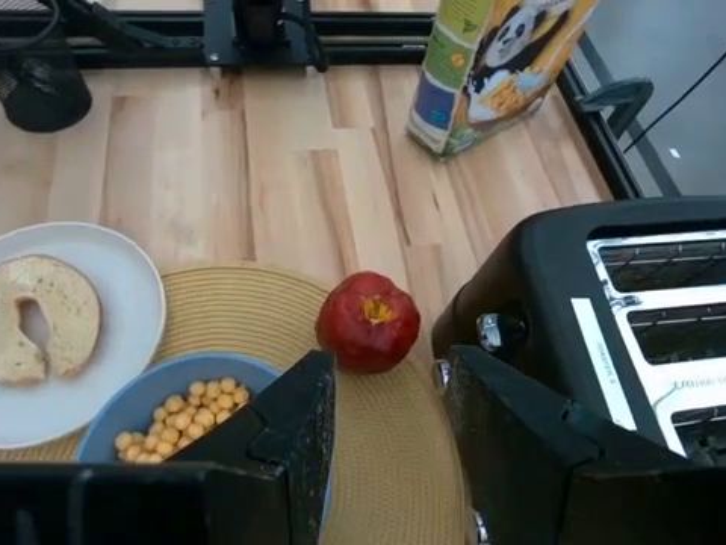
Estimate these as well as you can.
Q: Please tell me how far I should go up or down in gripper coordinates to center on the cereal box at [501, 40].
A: 10.0 cm up
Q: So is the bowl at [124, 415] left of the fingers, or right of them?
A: left
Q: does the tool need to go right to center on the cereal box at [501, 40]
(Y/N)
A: Y
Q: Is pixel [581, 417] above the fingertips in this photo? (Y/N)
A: N
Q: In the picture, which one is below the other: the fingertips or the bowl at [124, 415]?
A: the bowl at [124, 415]
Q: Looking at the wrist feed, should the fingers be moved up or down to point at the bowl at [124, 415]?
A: down
